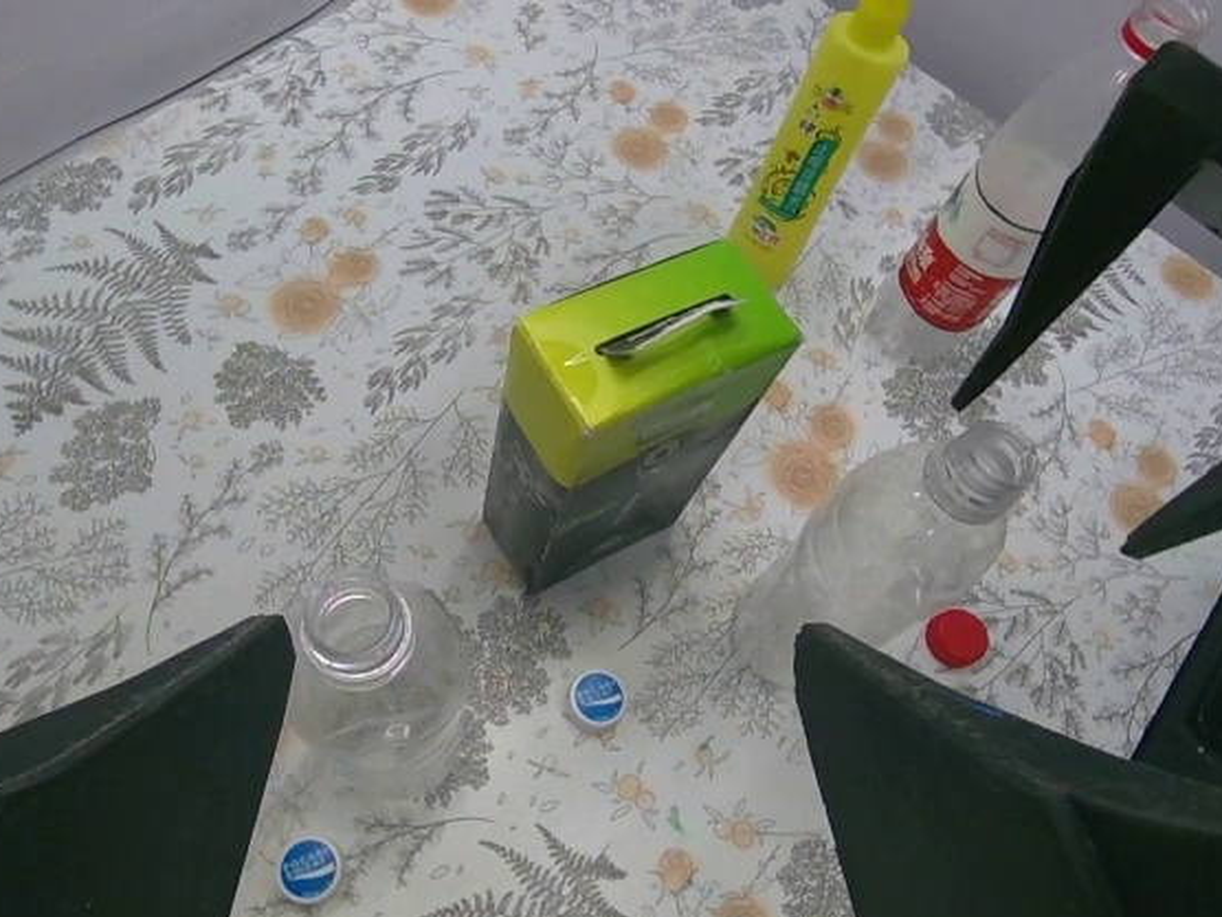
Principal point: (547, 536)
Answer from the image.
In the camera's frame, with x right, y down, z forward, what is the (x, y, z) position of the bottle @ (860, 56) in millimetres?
152, -233, 415

